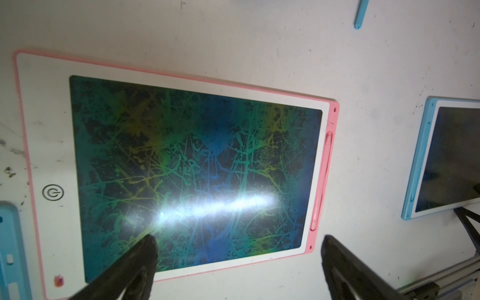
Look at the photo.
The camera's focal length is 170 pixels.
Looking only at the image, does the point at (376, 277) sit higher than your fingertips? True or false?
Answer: false
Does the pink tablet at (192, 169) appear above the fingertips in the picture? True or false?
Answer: true
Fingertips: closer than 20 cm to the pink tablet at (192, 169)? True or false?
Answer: true
